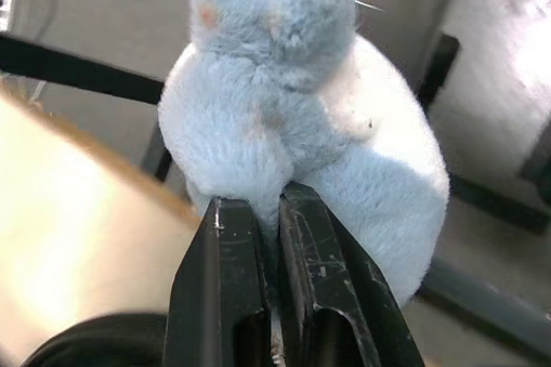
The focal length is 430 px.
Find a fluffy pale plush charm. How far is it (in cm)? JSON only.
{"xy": [277, 97], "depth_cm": 9.1}
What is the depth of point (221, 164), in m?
0.09
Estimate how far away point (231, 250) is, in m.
0.07
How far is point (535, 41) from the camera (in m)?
0.70
